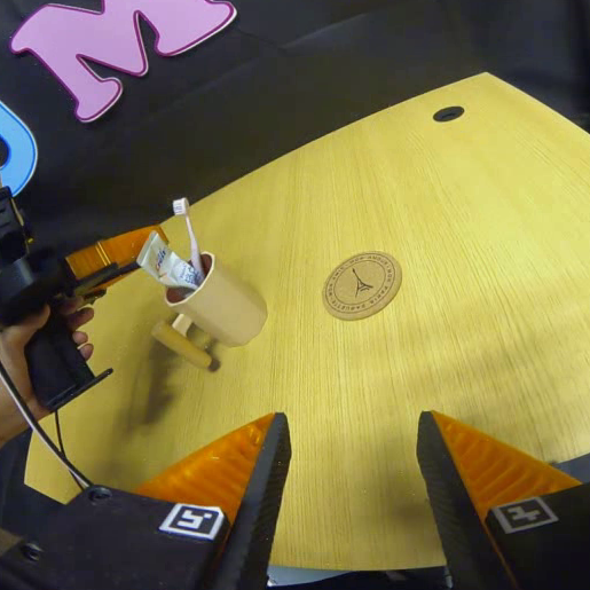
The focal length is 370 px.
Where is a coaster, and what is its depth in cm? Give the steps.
Location: (360, 288)
Endpoints: (325, 304), (399, 266)
Size in the image = √((399 − 325)² + (304 − 266)²) = 83 px
Real size ≈ 8.7 cm
Depth = focal length × real size ÷ size in the image = 370 × 8.7 ÷ 83 = 38.8 cm
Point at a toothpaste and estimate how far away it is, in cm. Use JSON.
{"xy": [166, 268], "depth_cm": 32.3}
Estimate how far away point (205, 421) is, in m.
0.33
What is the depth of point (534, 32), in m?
0.48
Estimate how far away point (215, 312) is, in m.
0.35
